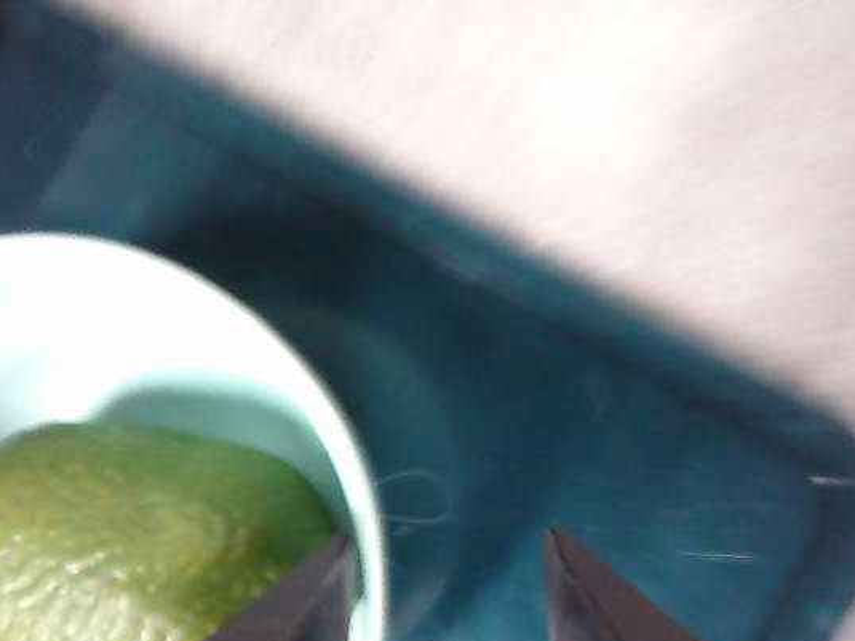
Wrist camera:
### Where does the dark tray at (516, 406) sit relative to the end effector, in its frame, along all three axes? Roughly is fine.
Right: 2 cm / up: 0 cm / forward: 5 cm

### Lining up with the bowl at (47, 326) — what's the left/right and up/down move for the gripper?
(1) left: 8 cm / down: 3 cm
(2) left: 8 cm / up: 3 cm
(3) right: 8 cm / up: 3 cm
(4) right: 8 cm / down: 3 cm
(2)

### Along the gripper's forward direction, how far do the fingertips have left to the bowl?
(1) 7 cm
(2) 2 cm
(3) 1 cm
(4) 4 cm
(4)

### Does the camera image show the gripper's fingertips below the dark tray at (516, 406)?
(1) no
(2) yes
(2)

